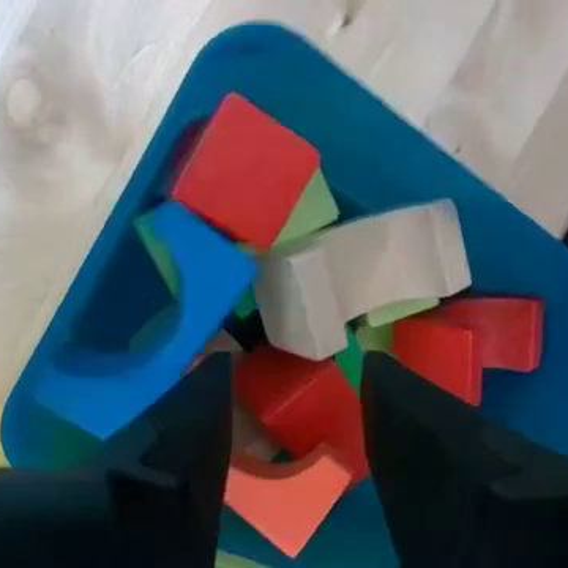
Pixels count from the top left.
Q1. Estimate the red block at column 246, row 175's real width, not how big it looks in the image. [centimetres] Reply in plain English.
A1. The span of the red block at column 246, row 175 from edge to edge is 2.9 cm.

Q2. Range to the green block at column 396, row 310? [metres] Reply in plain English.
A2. Along the camera's viewing axis, the green block at column 396, row 310 is 0.182 m out.

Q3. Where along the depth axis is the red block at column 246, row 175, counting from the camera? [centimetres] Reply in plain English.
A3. The red block at column 246, row 175 appears at a camera distance of 12.6 cm.

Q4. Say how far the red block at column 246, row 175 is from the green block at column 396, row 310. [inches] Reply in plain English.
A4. Straight-line distance, the red block at column 246, row 175 to the green block at column 396, row 310: 3.4 in.

